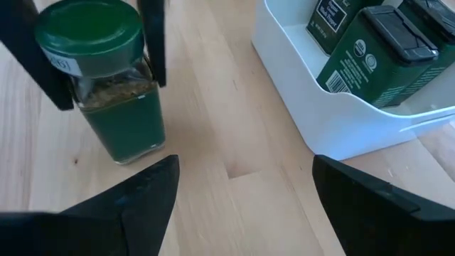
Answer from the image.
<question>The white tray near (298, 107): left or right of the hand?</question>
<answer>right</answer>
<question>Forward gap along the gripper's axis between gripper tips and the white tray near (298, 107), in inches? Round it.</question>
<answer>4</answer>
